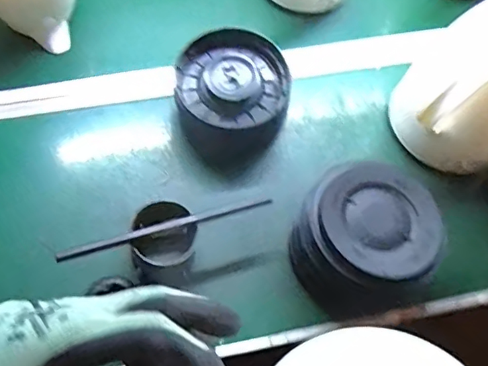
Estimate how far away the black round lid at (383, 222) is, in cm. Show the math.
Edge pixels: (306, 222), (443, 222)
Real size ≈ 14.0 cm
Apparent size = 443 − 306 = 137 px
Focal length ≈ 540 px
Distance from the camera = focal length × real size ÷ apparent size = 540 × 14.0 ÷ 137 = 55.2 cm
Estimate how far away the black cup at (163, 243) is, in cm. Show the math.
Edge pixels: (161, 200), (161, 270)
Real size ≈ 7.3 cm
Apparent size = 270 − 200 = 70 px
Distance from the camera = focal length × real size ÷ apparent size = 540 × 7.3 ÷ 70 = 56.3 cm
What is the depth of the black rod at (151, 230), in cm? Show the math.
Edge pixels: (56, 256), (272, 200)
Real size ≈ 22.6 cm
Apparent size = √((272 − 56)² + (256 − 200)²) = 223 px
Distance from the camera = focal length × real size ÷ apparent size = 540 × 22.6 ÷ 223 = 54.7 cm
